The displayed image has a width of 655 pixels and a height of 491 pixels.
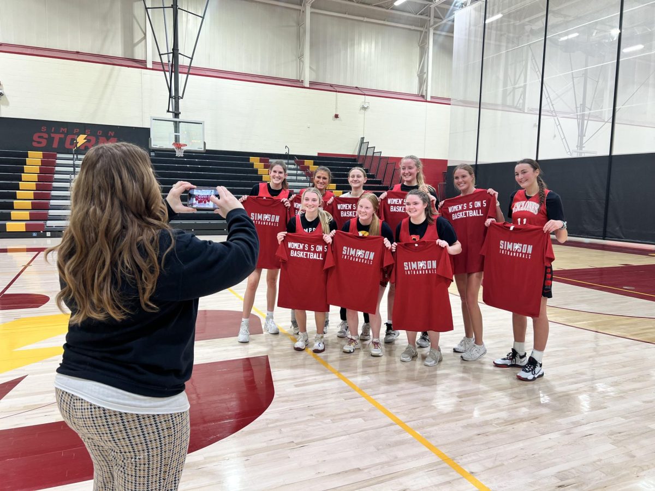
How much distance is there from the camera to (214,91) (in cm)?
1493

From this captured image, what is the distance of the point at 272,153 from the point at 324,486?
1477 centimetres

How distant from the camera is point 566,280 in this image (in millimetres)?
7094

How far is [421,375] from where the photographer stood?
10.7 ft

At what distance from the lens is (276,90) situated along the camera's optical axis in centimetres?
1571

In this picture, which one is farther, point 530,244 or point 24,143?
point 24,143

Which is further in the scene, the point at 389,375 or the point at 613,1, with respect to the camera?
the point at 613,1

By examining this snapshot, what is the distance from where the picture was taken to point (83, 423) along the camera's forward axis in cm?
106

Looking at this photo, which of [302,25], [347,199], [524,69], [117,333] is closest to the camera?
[117,333]

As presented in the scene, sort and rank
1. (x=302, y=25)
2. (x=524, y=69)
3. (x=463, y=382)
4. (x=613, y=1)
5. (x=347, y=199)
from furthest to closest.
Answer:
(x=302, y=25)
(x=524, y=69)
(x=613, y=1)
(x=347, y=199)
(x=463, y=382)

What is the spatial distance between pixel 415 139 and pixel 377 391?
16.2 metres

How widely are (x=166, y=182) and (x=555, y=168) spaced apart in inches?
442

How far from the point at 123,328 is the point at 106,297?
0.32 feet

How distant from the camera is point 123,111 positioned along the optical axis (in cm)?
1389

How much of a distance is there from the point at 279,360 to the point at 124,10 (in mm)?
15129

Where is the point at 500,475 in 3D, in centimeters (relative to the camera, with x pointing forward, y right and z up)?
(206, 81, -108)

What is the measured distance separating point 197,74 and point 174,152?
2836 mm

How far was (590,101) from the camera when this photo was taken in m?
11.7

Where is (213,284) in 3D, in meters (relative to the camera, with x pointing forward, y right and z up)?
(1.09, -0.28, -0.10)

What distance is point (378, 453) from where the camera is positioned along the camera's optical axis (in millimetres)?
2234

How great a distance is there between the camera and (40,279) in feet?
20.3

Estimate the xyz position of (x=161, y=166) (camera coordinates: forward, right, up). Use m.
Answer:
(13.33, -5.04, 2.40)
